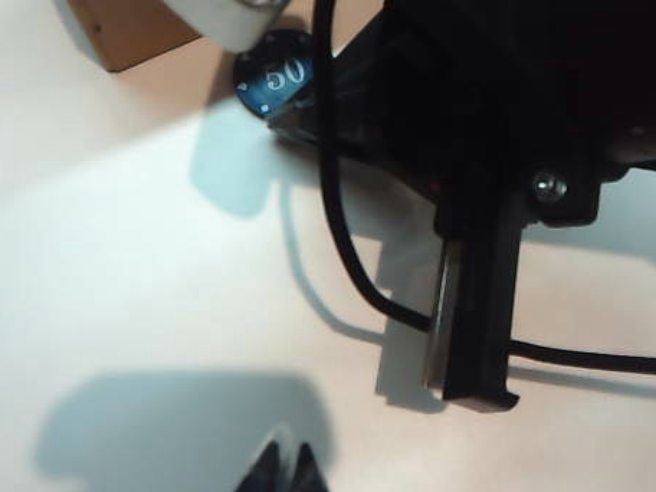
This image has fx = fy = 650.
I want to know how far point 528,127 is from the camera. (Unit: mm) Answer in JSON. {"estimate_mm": 141}
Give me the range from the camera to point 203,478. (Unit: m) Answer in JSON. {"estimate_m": 0.199}
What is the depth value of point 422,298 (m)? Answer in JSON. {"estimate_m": 0.215}
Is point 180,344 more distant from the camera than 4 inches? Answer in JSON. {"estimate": true}
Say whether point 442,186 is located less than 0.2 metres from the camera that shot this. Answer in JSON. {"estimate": true}
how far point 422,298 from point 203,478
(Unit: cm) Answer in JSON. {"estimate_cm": 8.6}
